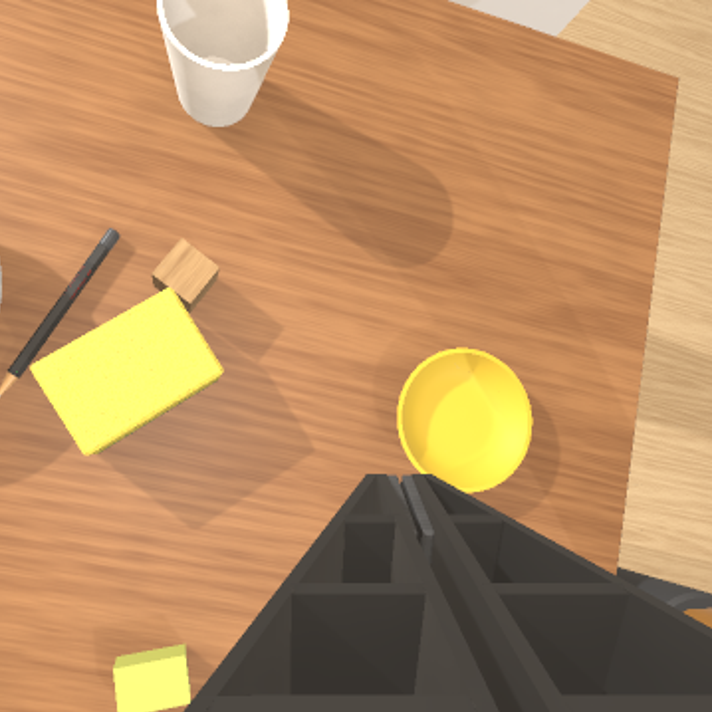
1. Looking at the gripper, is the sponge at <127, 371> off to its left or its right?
left
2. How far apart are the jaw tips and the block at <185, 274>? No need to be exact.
approx 27cm
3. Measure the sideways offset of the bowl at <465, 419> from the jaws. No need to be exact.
That's 10cm right.
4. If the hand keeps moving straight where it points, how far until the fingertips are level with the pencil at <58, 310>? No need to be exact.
About 26cm along the axis.
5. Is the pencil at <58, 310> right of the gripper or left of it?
Looks like left.
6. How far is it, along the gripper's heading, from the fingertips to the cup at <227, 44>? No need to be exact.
About 34cm, forward only.
